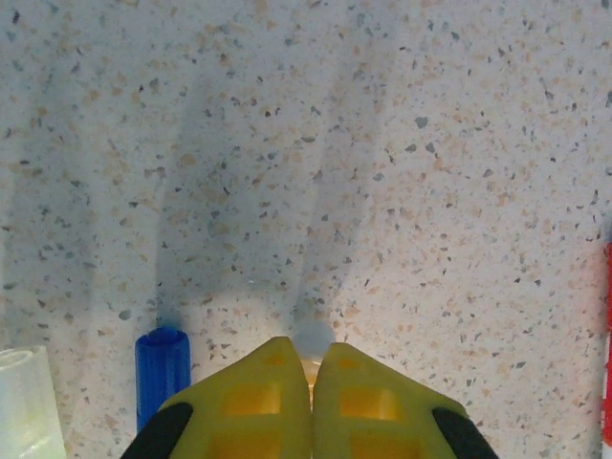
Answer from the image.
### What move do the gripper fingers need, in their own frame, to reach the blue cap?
left: 4.1 cm / down: 0.9 cm / forward: 0.6 cm

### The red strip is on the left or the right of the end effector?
right

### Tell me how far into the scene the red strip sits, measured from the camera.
14.2 cm

